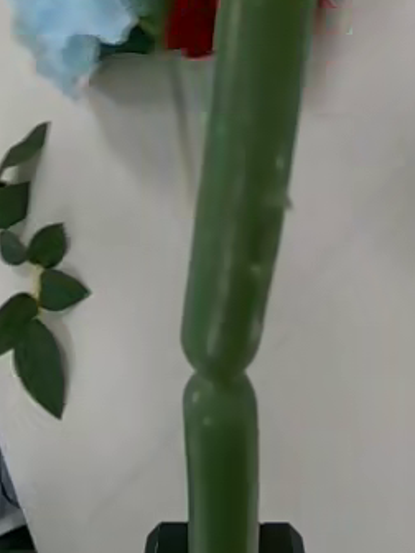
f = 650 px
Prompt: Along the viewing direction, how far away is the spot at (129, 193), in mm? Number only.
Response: 453

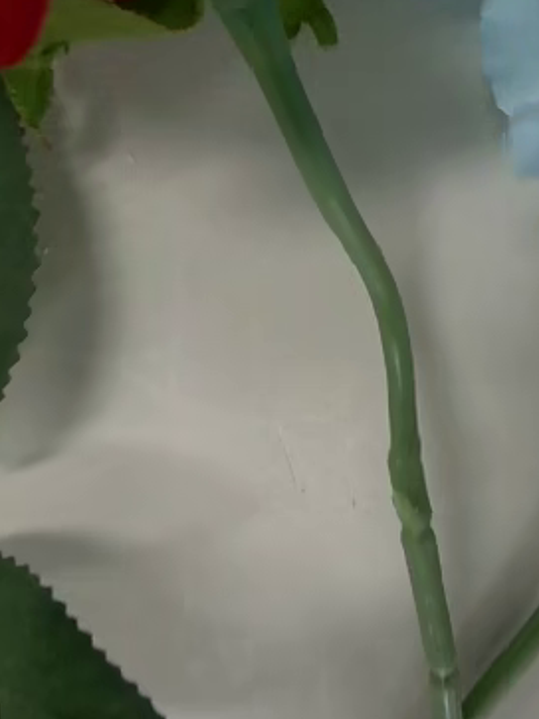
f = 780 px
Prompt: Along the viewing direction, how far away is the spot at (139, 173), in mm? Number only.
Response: 127

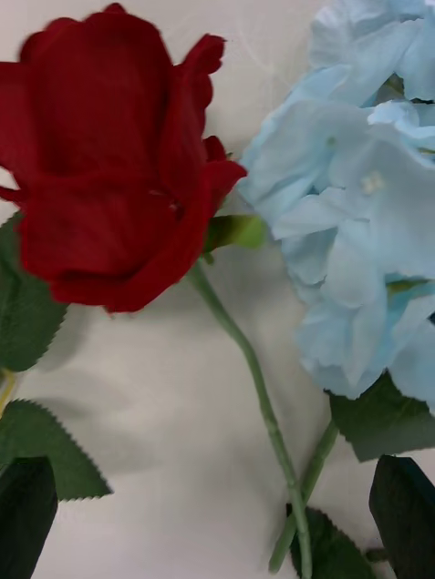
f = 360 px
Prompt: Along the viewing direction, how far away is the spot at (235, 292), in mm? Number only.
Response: 159

